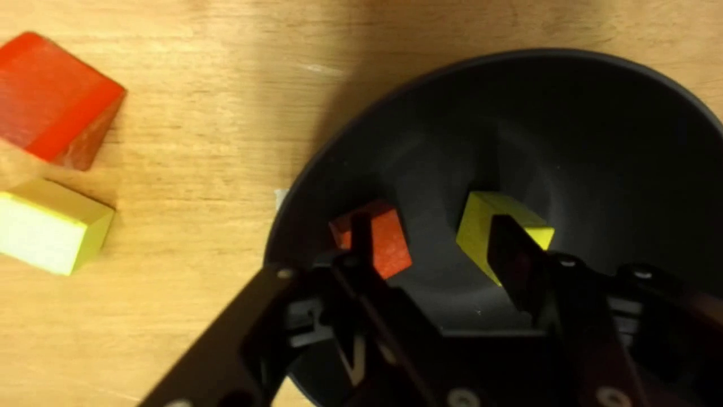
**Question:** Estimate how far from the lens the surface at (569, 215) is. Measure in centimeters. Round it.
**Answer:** 20 cm.

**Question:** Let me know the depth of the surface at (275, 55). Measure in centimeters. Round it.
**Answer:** 17 cm.

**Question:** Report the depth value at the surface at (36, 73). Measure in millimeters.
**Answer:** 155 mm.

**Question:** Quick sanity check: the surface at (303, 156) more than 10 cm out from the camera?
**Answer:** Yes.

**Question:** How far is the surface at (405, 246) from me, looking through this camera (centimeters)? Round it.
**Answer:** 19 cm.

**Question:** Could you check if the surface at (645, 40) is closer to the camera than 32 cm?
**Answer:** Yes.

